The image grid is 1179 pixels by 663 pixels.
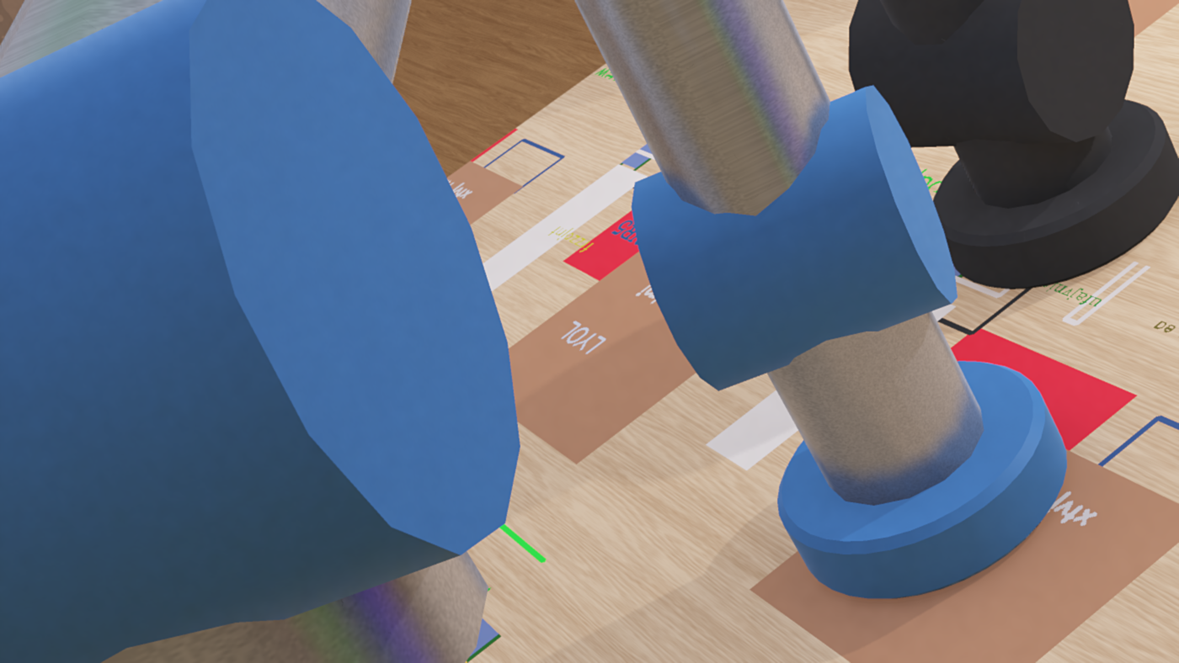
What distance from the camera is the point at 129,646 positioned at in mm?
341

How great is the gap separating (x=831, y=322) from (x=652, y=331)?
36.9 cm

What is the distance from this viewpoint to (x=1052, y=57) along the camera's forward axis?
104.2 cm

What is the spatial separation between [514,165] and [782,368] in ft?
2.15

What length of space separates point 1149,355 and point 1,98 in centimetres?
76.4

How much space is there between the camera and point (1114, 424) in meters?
0.98

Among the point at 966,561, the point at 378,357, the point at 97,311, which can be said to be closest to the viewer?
the point at 97,311

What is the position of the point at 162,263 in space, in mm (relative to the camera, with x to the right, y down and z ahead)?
(-59, -9, 302)

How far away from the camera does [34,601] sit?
12.85 inches

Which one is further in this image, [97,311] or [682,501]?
[682,501]

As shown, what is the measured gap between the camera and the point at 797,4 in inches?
60.90

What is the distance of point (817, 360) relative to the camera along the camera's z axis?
0.92 meters

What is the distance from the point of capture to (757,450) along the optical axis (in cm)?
110.4

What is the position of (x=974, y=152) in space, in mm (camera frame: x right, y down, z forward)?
(195, -90, 1097)

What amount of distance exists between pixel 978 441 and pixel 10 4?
4.84 metres

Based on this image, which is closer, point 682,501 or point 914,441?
point 914,441

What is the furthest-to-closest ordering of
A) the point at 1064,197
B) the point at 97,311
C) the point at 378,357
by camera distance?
1. the point at 1064,197
2. the point at 378,357
3. the point at 97,311

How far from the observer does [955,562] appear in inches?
36.76

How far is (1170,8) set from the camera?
4.181 ft

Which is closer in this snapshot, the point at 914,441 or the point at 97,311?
the point at 97,311

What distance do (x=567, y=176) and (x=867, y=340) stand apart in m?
0.61

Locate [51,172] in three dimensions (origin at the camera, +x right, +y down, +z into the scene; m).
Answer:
(-0.077, -0.023, 0.313)

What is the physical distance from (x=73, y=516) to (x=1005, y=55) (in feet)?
2.56
